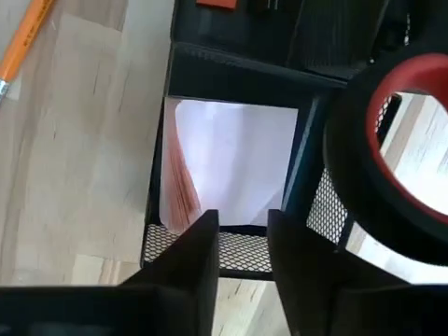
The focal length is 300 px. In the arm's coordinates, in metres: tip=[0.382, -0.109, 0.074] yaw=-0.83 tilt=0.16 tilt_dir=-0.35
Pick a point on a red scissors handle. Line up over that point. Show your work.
Red scissors handle: at (423, 140)
Where the gripper would land: (222, 170)
Offset right in the picture ≈ 0.139 m
Offset up in the picture ≈ 0.010 m
Picture right, in the arm's axes = (cos(yaw), sin(yaw)) = (cos(-0.83), sin(-0.83)) = (0.675, -0.738)
Picture up, in the arm's axes = (-sin(yaw), cos(yaw)) = (0.738, 0.675)
Move = offset right × picture right + offset up × picture up = 0.139 × (0.675, -0.738) + 0.010 × (0.738, 0.675) = (0.101, -0.096) m
New position = tip + move = (0.382, -0.109) + (0.101, -0.096) = (0.483, -0.205) m
Length of the move = √(0.101² + (-0.096)²) = 0.139 m
Lined up already (within 0.02 m)? 0.139 ≥ 0.02, so no
